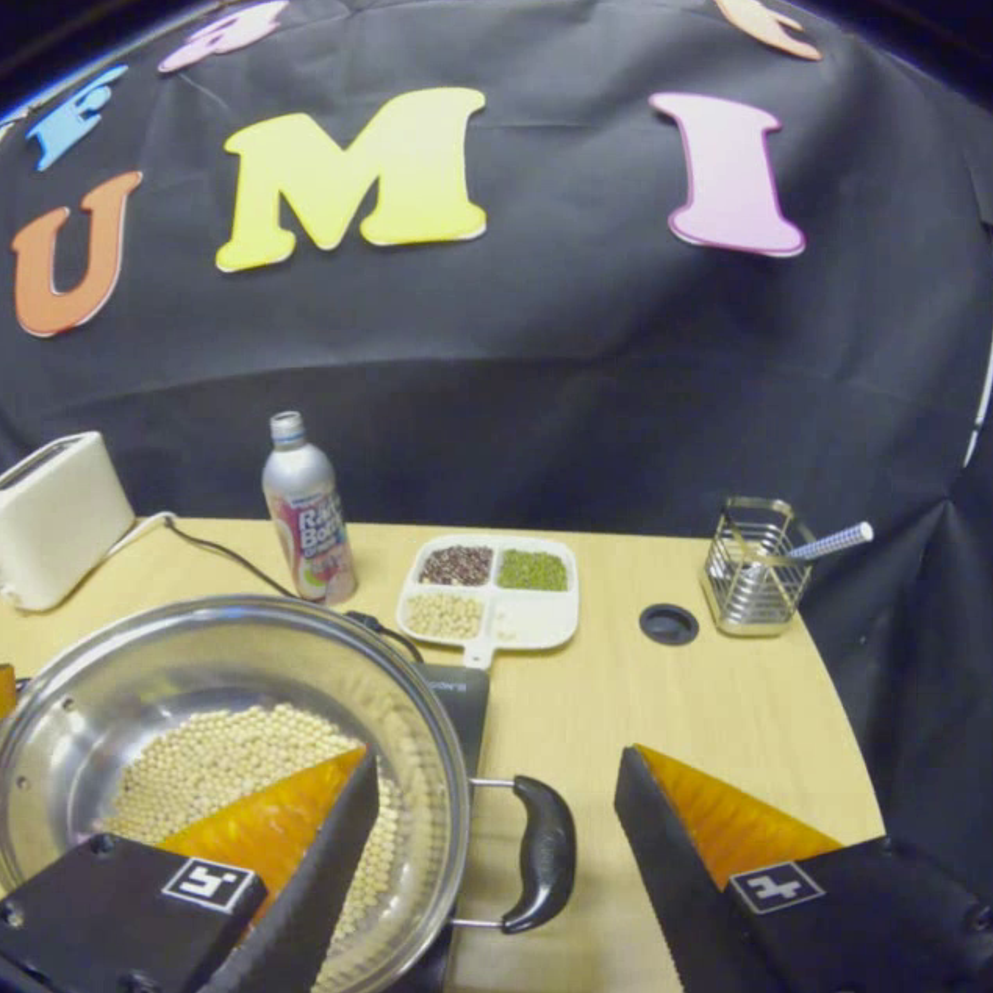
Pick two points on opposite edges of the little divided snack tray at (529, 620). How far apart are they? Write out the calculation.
True size ≈ 16.1 cm
Edge pixels: (400, 595), (577, 608)
Size in the image = √((577 - 400)² + (608 - 595)²) = 177 px
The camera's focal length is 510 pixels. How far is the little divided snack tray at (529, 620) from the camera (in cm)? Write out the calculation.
Depth = focal length × true size / size in the image = 510 × 16.1 / 177 = 46.4 cm
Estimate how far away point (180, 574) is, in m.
0.516
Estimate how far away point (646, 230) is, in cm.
42.7
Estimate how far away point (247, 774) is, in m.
0.245
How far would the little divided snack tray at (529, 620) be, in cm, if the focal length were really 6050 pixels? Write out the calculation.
Depth = focal length × true size / size in the image = 6050 × 16.1 / 177 = 550.3 cm
